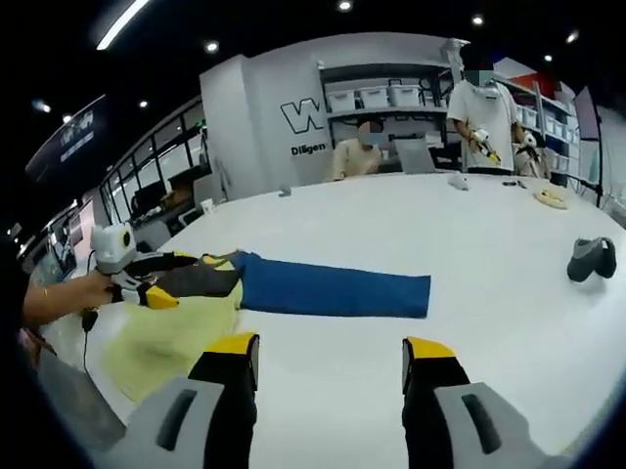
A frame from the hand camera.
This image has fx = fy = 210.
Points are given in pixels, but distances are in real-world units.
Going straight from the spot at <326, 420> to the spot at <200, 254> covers 40.2 centimetres.
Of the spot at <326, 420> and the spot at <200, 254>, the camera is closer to the spot at <326, 420>.
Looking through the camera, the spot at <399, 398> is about 14.9 centimetres away.
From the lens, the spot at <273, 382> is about 17.6 centimetres away.
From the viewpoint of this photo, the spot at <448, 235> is 37.6 centimetres away.
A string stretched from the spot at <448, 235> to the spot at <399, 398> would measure 33.7 centimetres.
